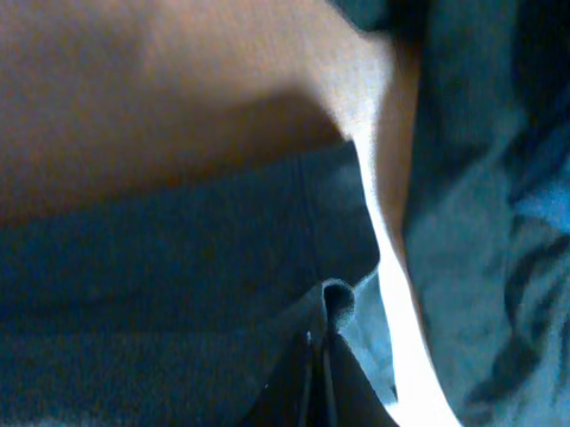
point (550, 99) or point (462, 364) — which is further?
point (462, 364)

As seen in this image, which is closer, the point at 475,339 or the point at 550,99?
the point at 550,99

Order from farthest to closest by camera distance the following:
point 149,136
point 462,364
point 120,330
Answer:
point 462,364, point 120,330, point 149,136

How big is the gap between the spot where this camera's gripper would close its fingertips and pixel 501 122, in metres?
0.10

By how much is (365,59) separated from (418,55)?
0.02 meters

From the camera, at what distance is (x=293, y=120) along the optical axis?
0.535ft

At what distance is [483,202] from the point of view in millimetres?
155

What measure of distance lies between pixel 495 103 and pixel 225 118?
0.337 ft

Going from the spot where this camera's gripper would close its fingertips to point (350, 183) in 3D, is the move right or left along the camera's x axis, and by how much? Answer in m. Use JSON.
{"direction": "right", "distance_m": 0.023}

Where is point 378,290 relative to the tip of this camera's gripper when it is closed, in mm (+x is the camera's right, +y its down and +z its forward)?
(45, 8, 116)

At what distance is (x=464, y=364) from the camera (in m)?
0.21

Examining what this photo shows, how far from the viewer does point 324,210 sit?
175 mm

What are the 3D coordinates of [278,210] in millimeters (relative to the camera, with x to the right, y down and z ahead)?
(-3, -1, 177)

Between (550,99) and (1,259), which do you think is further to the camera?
(1,259)

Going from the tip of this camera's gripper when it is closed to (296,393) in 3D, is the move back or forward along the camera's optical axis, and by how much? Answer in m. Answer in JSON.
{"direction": "back", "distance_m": 0.031}

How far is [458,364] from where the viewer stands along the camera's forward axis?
0.21 m

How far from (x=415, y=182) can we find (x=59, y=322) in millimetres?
176

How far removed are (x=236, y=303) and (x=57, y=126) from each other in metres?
0.11

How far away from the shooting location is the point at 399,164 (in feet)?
0.57

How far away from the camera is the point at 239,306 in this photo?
186 mm

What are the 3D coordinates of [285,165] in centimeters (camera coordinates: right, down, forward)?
(0.1, -2.1, 17.1)

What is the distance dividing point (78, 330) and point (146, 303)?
3.3 cm

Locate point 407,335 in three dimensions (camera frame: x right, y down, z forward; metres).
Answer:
(0.075, 0.074, 0.230)

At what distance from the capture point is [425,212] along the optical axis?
156mm

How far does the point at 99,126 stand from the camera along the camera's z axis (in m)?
0.16

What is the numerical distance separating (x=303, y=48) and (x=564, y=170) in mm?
101

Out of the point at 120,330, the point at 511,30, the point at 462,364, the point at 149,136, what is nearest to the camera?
the point at 511,30
